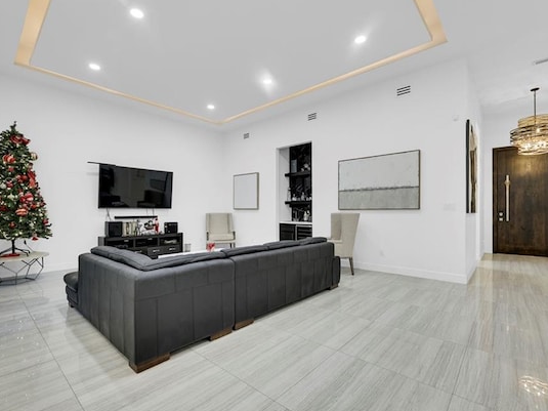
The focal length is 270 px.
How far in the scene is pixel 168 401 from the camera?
5.12 feet

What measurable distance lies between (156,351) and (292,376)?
971 millimetres

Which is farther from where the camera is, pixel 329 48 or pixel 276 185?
pixel 276 185

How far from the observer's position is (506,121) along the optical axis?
6.73m

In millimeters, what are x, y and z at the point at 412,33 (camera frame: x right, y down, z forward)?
(1782, -2216, 3589)

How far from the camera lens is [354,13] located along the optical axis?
10.6ft

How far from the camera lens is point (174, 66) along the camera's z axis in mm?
4345

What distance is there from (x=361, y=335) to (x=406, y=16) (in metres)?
3.56

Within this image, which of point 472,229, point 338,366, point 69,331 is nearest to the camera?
point 338,366

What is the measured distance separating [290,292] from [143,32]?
3.70 m

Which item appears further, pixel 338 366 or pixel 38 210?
pixel 38 210

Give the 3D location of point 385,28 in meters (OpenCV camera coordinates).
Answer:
(1.39, -2.21, 3.47)

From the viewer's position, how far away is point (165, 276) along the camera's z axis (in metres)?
1.96

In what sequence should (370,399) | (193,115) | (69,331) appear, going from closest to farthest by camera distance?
(370,399) < (69,331) < (193,115)

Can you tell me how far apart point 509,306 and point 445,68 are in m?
3.48

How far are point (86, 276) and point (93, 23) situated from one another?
9.79 ft

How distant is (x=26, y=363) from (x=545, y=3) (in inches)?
234

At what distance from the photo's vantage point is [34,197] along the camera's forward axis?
4.22 meters

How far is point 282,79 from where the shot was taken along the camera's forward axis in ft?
15.9

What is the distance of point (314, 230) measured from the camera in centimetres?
588

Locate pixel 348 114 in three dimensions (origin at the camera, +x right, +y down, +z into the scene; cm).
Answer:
(145, -177, 538)

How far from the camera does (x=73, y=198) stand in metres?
5.16

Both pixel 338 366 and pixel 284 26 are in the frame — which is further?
pixel 284 26
